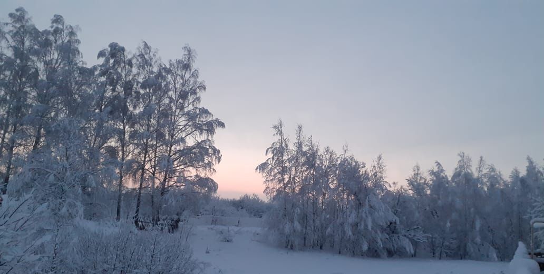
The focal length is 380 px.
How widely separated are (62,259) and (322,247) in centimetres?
2330

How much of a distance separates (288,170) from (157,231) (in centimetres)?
2114

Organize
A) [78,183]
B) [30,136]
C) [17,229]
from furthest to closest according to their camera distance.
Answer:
[30,136] > [78,183] > [17,229]

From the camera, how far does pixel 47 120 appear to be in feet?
76.7

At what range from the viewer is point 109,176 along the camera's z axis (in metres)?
20.8

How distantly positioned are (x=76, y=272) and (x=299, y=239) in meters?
21.4

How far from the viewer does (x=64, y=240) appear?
7.81m

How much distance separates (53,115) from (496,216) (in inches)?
1444

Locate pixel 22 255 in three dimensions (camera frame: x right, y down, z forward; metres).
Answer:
(-3.38, 1.61, 5.14)

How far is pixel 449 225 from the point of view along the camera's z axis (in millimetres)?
32250

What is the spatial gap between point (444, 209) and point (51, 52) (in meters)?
33.0

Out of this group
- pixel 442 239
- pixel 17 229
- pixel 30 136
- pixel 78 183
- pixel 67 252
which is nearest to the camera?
pixel 17 229

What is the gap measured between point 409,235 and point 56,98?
26.4 m

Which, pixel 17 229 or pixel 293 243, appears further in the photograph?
pixel 293 243

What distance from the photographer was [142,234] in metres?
9.02

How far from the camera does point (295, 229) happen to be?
27.1m

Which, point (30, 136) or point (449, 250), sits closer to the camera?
point (30, 136)

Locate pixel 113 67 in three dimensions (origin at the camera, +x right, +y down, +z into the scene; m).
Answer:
(-10.99, -4.81, 26.27)

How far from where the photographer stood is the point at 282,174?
2909 centimetres

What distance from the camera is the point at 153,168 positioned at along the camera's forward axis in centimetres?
2522

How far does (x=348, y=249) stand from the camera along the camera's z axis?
89.0 ft

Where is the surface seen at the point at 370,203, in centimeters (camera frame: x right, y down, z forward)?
(717, 488, 2770)
